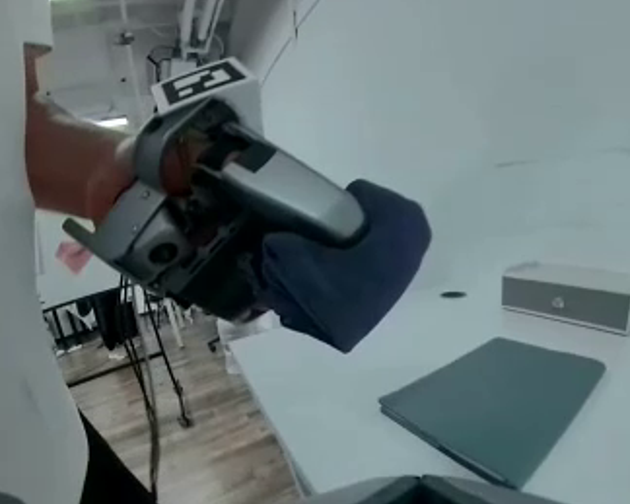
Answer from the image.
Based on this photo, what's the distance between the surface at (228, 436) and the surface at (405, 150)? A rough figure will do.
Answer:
Straight line: 141 centimetres.
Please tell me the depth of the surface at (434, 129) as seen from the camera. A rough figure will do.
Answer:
I'd estimate 72 centimetres.
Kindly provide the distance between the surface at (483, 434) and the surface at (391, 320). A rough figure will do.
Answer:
Roughly 33 centimetres.
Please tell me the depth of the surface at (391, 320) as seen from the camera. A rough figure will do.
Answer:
The camera is 49 centimetres from the surface at (391, 320).
